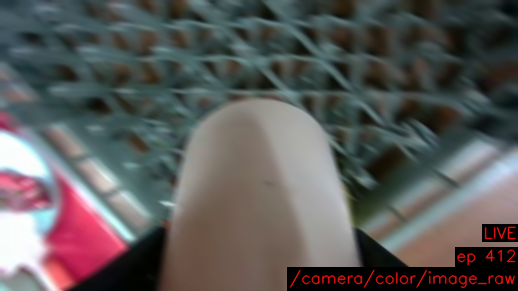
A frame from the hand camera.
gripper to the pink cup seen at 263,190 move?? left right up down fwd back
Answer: right: 0.2 cm, up: 2.7 cm, back: 0.8 cm
